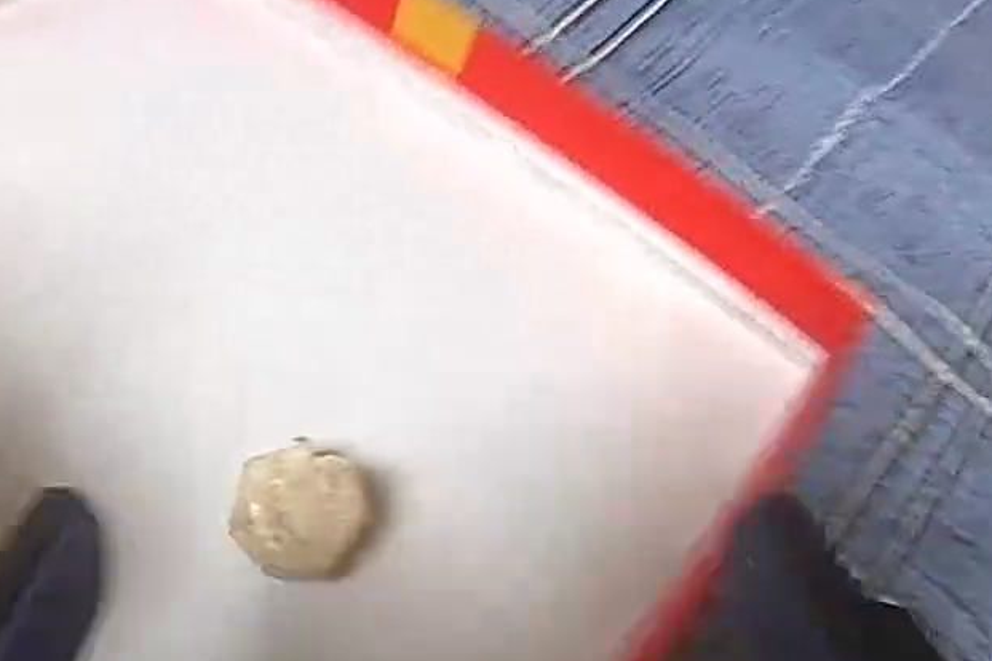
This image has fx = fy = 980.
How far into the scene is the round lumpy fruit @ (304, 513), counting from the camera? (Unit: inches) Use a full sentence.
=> From where the picture was taken, the round lumpy fruit @ (304, 513) is about 7.0 in away.
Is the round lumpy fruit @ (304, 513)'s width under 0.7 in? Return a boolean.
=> false
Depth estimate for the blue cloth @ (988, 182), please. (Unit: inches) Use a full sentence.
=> The camera is separated from the blue cloth @ (988, 182) by 10.9 in.
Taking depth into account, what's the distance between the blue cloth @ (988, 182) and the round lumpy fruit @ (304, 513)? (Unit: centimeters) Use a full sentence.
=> A string stretched from the blue cloth @ (988, 182) to the round lumpy fruit @ (304, 513) would measure 24.0 cm.
